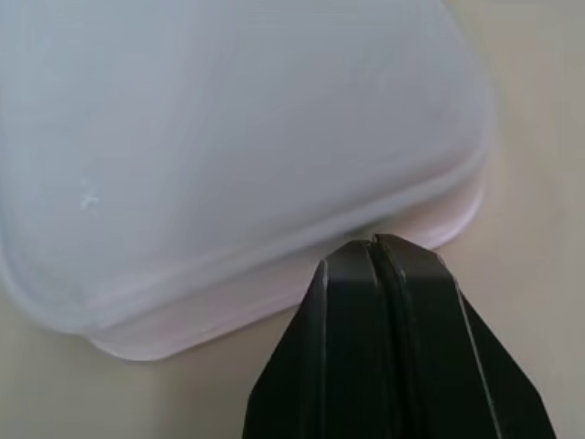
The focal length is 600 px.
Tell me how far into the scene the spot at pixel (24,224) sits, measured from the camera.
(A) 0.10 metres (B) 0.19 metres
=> A
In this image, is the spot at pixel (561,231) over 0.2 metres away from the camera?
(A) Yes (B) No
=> B
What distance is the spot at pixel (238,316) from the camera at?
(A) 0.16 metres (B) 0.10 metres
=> B
